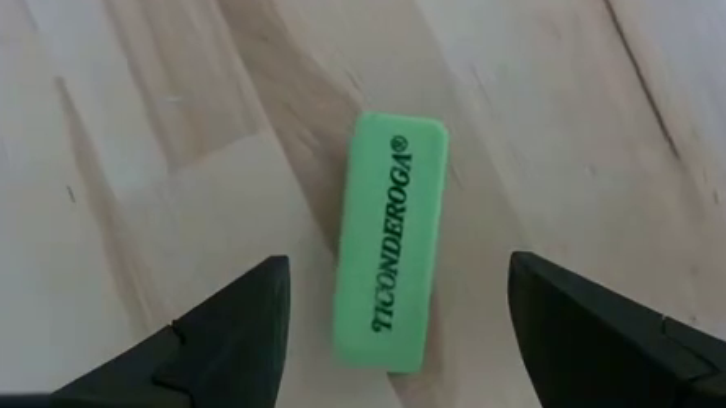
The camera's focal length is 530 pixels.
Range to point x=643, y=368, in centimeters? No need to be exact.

Looks like 7 cm.

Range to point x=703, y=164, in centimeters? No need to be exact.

Looks like 12 cm.

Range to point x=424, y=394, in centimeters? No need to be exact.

Looks like 13 cm.

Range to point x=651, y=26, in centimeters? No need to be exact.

Looks like 12 cm.

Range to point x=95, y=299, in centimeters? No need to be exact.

Looks like 13 cm.

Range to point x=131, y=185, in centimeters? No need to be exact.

Looks like 13 cm.

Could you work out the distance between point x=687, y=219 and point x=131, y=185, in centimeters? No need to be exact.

approx 13 cm

